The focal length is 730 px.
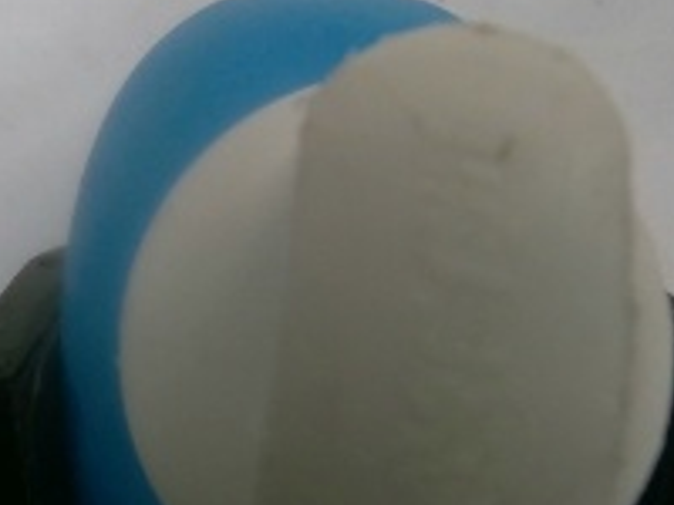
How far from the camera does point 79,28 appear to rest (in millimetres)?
222

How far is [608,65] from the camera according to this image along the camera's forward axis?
249mm

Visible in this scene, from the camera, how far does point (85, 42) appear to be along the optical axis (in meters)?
0.222

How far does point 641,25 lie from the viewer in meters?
0.251

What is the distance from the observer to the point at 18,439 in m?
0.066

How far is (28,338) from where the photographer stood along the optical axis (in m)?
0.072

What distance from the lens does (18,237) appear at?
0.217 metres

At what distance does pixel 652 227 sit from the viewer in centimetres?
25.1

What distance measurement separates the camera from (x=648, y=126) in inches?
9.88

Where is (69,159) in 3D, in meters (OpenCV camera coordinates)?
(-0.084, -0.029, 0.221)
